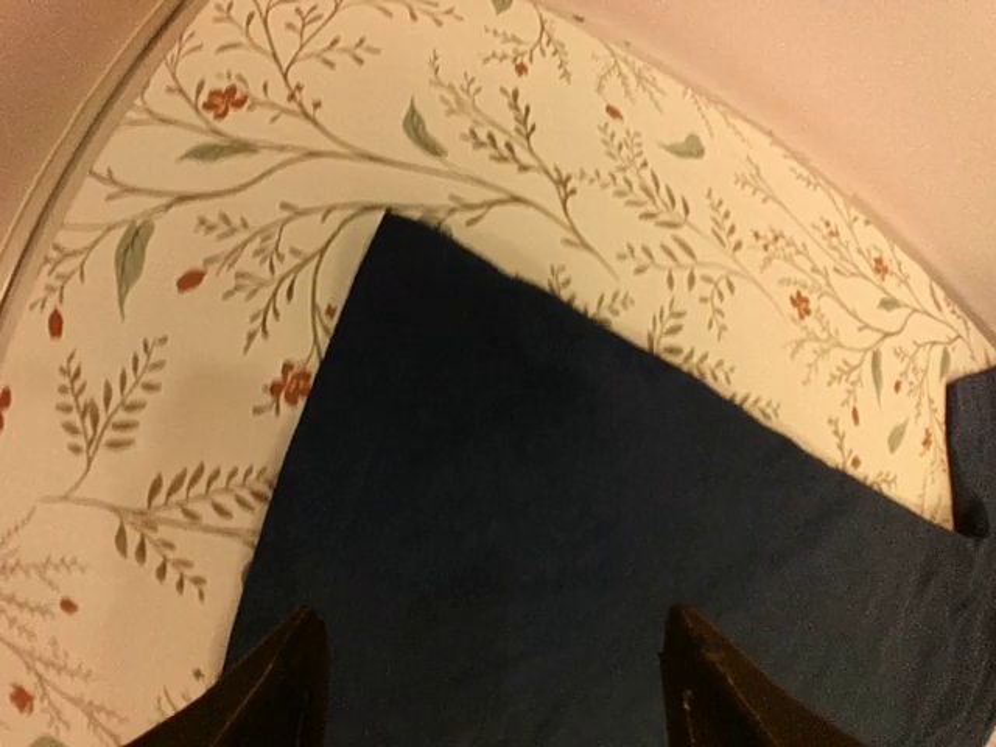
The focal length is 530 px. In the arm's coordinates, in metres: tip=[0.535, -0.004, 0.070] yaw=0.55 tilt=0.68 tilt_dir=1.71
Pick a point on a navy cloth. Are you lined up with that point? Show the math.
Navy cloth: pixel (506, 486)
Going straight down, the gripper lands at: (431, 570)
Offset right in the image ≈ 0.024 m
Offset up in the image ≈ 0.026 m
Image right, in the arm's axes = (cos(yaw), sin(yaw)) = (cos(0.55), sin(0.55)) = (0.853, 0.523)
Image up, in the arm's axes = (-sin(yaw), cos(yaw)) = (-0.523, 0.853)
Move = offset right × image right + offset up × image up = 0.024 × (0.853, 0.523) + 0.026 × (-0.523, 0.853) = (0.007, 0.035) m
Target = tip + move = (0.535, -0.004) + (0.007, 0.035) = (0.542, 0.031) m
Length of the move = √(0.007² + 0.035²) = 0.036 m
Lined up (within 0.02 m)? 0.036 ≥ 0.02, so no
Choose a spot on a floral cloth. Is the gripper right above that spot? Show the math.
Floral cloth: pixel (291, 120)
Going straight down, the gripper lands at: (431, 570)
Offset right in the image ≈ -0.054 m
Offset up in the image ≈ 0.149 m
Image right, in the arm's axes = (cos(yaw), sin(yaw)) = (cos(0.55), sin(0.55)) = (0.853, 0.523)
Image up, in the arm's axes = (-sin(yaw), cos(yaw)) = (-0.523, 0.853)
Move = offset right × image right + offset up × image up = -0.054 × (0.853, 0.523) + 0.149 × (-0.523, 0.853) = (-0.124, 0.099) m
Target = tip + move = (0.535, -0.004) + (-0.124, 0.099) = (0.411, 0.095) m
Length of the move = √((-0.124)² + 0.099²) = 0.159 m
Lined up (within 0.02 m)? 0.159 ≥ 0.02, so no
